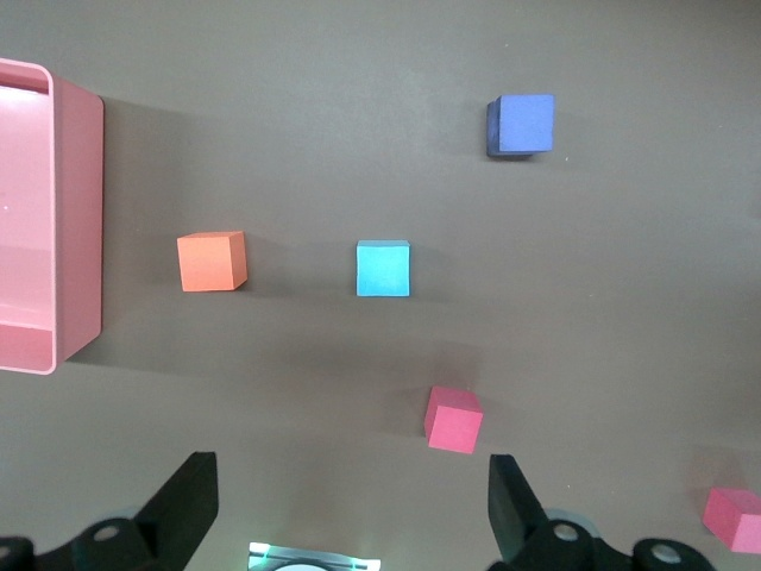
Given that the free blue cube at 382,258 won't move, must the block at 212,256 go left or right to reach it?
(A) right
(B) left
(A) right

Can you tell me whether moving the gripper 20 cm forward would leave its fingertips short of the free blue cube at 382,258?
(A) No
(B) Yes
(B) Yes

